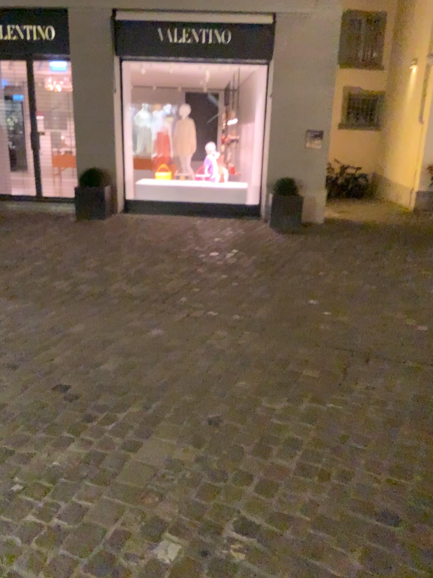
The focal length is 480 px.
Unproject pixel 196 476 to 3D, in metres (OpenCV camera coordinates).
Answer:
(-0.08, 0.80, 2.00)

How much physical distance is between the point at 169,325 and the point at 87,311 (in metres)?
0.71

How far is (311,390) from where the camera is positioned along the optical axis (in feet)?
8.98

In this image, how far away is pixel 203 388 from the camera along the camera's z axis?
2717mm

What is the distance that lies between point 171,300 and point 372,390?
6.55ft

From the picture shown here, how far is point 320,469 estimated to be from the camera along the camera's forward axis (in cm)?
206

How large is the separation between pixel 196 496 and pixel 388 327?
2354 mm

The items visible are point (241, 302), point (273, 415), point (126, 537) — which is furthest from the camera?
point (241, 302)

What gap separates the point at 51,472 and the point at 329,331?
226 centimetres

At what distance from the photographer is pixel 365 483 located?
198 centimetres

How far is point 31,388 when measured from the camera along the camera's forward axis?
266cm

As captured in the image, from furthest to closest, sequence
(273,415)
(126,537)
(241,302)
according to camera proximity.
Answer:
(241,302) > (273,415) > (126,537)

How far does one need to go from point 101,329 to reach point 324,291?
213cm

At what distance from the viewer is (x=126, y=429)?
2.31 meters

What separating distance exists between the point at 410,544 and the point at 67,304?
10.2 ft

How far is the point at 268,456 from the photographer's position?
214cm

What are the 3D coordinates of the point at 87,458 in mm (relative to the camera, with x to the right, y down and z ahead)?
(-554, 762, 2096)

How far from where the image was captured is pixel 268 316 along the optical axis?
12.8 feet

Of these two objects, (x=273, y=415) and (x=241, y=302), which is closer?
(x=273, y=415)

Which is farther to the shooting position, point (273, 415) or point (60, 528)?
point (273, 415)

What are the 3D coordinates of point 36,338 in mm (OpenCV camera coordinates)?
(-1232, 384, 3314)

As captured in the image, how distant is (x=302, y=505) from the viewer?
6.07 ft
